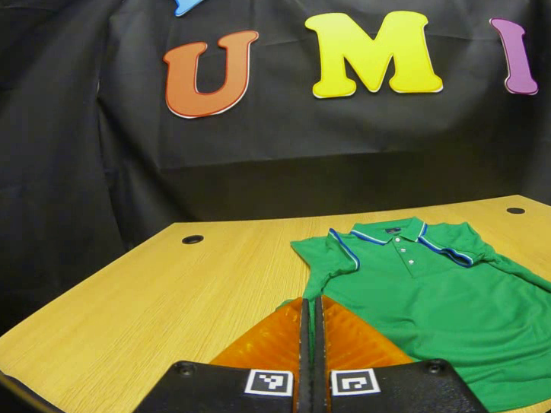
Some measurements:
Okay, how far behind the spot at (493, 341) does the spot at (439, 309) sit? 8.7 centimetres.
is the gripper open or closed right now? looks closed
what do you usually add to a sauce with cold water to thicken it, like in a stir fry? cornstarch
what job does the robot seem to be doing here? probably folding or handling a shirt
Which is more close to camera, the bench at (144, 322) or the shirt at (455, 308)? The shirt.
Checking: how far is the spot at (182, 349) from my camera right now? 24.3 centimetres.
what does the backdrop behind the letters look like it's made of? black fabric
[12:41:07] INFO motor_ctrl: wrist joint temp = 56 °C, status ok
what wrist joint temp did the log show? the log showed a wrist joint temp of 56 °C.
